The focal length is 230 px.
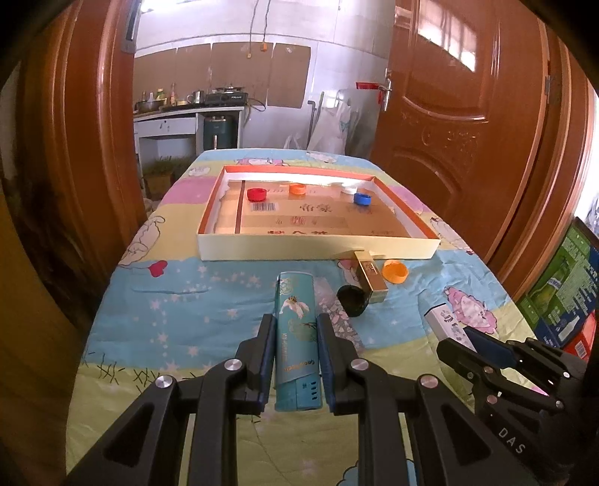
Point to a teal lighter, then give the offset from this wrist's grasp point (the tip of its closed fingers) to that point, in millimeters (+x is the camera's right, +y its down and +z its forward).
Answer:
(298, 336), offset (1, 4, -18)

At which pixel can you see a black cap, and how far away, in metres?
(352,298), 0.203 metres

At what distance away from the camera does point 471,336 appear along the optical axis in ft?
0.45

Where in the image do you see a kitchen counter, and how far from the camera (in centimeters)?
(179, 112), 120.8 centimeters

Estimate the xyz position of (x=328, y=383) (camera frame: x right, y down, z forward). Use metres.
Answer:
(0.012, 0.046, 0.077)

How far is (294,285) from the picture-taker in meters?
0.14

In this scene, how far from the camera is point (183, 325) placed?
0.17 meters

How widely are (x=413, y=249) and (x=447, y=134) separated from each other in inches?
25.41

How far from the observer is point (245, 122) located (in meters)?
1.71

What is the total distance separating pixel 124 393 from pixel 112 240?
176mm

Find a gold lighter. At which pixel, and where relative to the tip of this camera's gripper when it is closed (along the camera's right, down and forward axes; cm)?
[370,278], offset (7.2, -1.8, 8.6)

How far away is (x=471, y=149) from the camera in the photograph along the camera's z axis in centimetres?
49.5

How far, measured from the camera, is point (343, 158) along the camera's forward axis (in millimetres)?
654

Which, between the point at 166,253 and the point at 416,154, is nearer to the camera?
the point at 166,253

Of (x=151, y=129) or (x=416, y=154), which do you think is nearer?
(x=416, y=154)

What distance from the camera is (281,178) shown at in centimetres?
40.9

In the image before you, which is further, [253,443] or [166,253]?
[166,253]

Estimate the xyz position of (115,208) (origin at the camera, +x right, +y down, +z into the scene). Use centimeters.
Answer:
(-21.3, -6.2, 20.2)

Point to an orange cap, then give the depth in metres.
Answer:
[395,271], 0.242 metres

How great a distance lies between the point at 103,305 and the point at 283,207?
26.7 centimetres

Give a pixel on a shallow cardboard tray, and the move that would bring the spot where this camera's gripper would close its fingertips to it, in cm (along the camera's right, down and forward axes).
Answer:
[318, 250], offset (2.3, -4.6, 11.3)

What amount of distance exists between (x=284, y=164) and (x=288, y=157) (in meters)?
0.07

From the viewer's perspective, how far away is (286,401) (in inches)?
3.69
